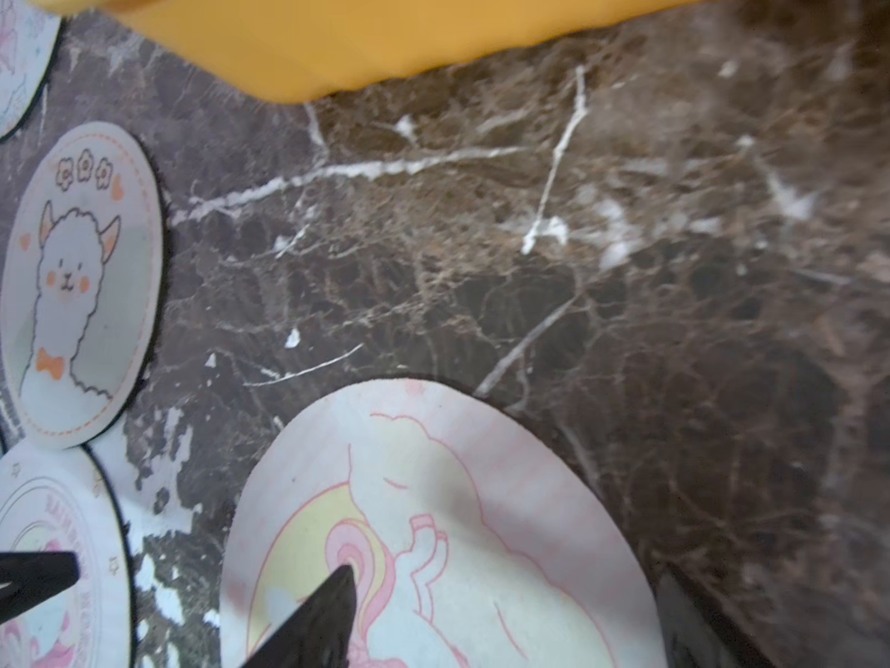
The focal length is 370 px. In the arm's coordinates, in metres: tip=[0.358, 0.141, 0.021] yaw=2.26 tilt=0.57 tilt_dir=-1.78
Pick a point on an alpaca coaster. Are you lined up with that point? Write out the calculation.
Alpaca coaster: pixel (83, 283)
Going straight down, the gripper lands at: (540, 517)
Offset right in the picture: about -0.274 m
Offset up in the picture: about 0.074 m
Picture right, in the arm's axes = (cos(yaw), sin(yaw)) = (cos(2.26), sin(2.26)) = (-0.636, 0.772)
Picture up, in the arm's axes = (-sin(yaw), cos(yaw)) = (-0.772, -0.636)
Move = offset right * picture right + offset up * picture up = -0.274 * (-0.636, 0.772) + 0.074 * (-0.772, -0.636) = (0.117, -0.259) m
Target = tip + move = (0.358, 0.141) + (0.117, -0.259) = (0.475, -0.118) m
Length of the move = sqrt(0.117^2 + (-0.259)^2) = 0.284 m
Lined up (within 0.02 m)? 0.284 >= 0.02, so no
